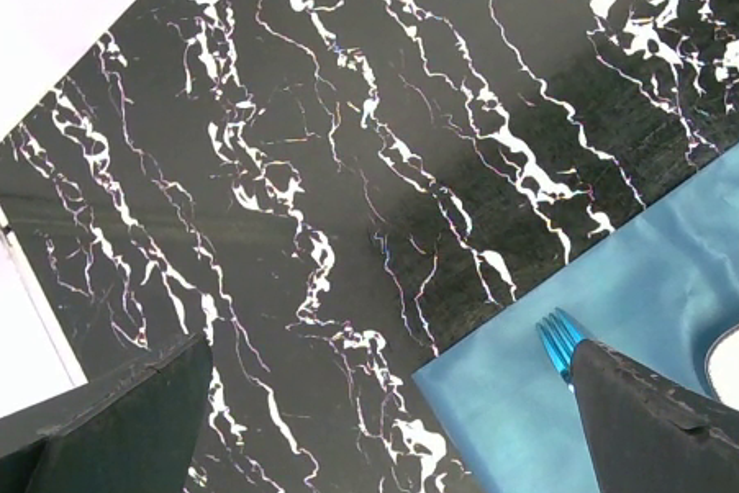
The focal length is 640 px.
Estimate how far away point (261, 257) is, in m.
0.47
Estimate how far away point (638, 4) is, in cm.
37.8
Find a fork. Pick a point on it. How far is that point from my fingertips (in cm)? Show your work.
Where the fingertips would meet: at (390, 354), depth ~ 14.9 cm
Fork: at (557, 331), depth ~ 39.2 cm
Ahead = object depth - fingertip depth = 39.2 - 14.9 = 24.3 cm
Right of the fingertips ~ 9.9 cm
Down from the fingertips ~ 1.8 cm
Distance = sqrt(ahead**2 + right**2 + down**2) = sqrt(24.3**2 + 9.9**2 + 1.8**2) = 26.3 cm
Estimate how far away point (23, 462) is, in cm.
7.7
